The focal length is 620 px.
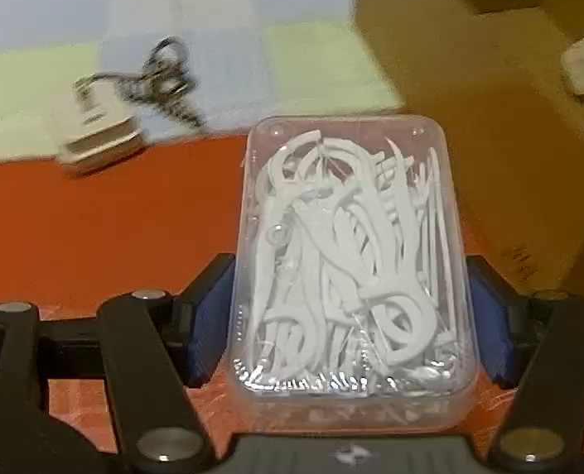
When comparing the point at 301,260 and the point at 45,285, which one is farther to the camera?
the point at 45,285

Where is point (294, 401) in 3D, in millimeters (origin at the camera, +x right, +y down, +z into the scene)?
(0, 35, 128)

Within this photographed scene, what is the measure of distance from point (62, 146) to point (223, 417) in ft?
0.706

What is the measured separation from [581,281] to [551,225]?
3.9cm

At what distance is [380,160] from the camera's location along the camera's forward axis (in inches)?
6.33

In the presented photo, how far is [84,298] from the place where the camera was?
0.352 metres

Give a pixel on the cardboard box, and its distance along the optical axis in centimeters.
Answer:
(476, 88), 33.9 centimeters

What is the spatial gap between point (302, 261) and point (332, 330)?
0.019 meters

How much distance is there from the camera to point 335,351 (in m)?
0.132

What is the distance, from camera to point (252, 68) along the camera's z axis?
0.492 metres

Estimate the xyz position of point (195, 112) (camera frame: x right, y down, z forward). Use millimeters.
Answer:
(-73, -91, 450)

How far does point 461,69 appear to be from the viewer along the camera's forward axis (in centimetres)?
35.1

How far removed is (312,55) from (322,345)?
0.409 m

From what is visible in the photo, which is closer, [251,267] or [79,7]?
[251,267]

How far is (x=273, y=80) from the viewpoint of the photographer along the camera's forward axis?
0.482 m

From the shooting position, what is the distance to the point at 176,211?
1.300 feet

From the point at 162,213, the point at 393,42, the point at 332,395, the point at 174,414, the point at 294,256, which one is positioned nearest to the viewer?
the point at 174,414

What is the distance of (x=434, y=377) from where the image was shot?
0.127 metres
